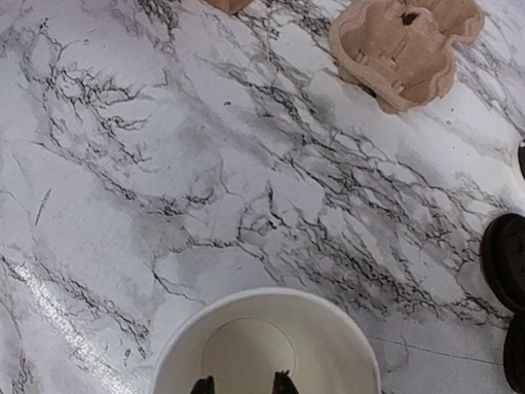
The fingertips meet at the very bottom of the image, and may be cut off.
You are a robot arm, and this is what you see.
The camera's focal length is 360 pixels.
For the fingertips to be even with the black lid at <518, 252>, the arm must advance 0.127 meters.
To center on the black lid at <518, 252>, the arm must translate right.
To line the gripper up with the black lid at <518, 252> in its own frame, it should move 0.228 meters to the right and 0.041 meters down.
